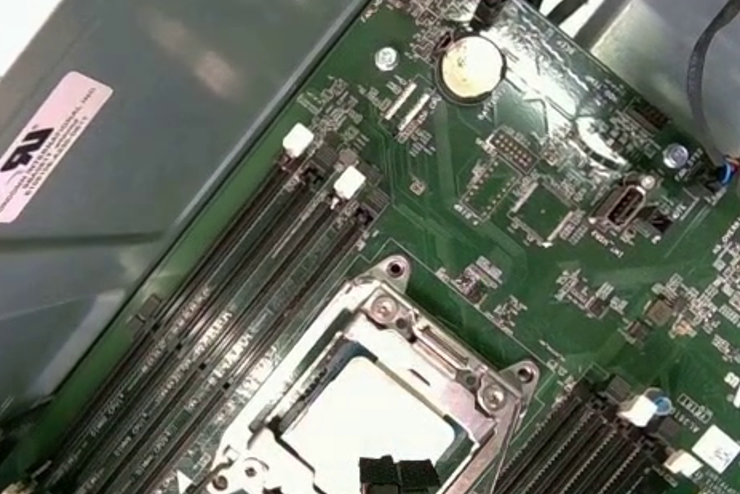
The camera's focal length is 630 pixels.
- So how far away from us is the round coin battery in this picture? No need to be exact.
- about 8 inches
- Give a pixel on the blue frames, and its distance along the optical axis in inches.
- not in view
